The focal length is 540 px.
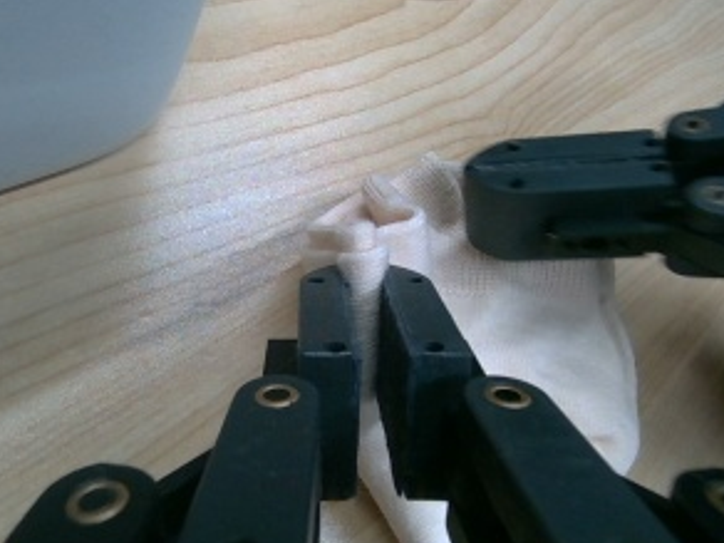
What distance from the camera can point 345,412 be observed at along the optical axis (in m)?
0.075

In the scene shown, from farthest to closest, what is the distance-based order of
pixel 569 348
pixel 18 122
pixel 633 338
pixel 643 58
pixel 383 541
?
pixel 643 58
pixel 633 338
pixel 569 348
pixel 383 541
pixel 18 122

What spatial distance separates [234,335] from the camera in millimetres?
122

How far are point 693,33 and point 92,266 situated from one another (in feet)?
1.185

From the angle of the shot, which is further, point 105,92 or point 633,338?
point 633,338

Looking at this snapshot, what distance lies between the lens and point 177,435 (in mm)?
107

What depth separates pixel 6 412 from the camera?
93mm

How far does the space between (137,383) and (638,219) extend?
10.9cm

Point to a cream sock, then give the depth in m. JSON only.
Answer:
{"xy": [536, 338], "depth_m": 0.150}

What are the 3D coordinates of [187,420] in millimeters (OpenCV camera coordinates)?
(-37, 31, 109)

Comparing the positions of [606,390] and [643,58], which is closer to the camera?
[606,390]

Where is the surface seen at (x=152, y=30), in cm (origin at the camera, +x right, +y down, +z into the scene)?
(-3.7, -4.3, 9.3)

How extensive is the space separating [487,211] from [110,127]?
0.084 metres

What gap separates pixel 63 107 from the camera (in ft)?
0.309

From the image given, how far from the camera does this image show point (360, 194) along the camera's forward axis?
154 mm

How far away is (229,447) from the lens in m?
0.058

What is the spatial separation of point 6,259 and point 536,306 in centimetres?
13.1

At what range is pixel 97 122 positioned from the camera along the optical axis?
0.348 ft
